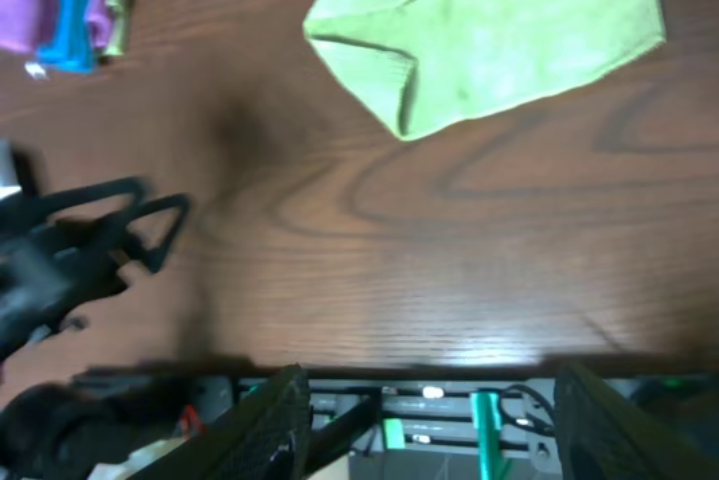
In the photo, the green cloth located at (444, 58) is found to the right of the gripper.
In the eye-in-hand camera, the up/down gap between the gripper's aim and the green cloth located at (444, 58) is 5.4 centimetres up.
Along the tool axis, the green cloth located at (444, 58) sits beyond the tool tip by 33.8 centimetres.
